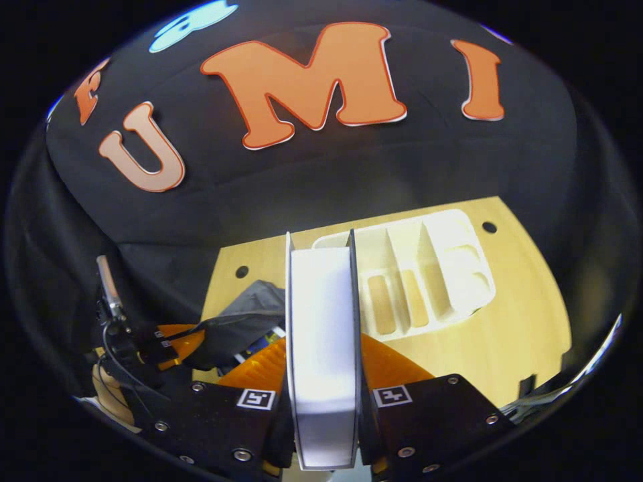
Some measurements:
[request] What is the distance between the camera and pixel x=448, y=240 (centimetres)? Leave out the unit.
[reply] 39.2
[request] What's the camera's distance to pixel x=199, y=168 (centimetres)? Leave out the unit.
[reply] 44.3
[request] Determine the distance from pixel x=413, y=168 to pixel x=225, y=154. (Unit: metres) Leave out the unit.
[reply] 0.472
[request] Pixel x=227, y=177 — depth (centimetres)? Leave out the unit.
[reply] 48.5
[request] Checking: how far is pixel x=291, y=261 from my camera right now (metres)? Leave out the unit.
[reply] 0.132
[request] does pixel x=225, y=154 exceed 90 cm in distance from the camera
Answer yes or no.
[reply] no
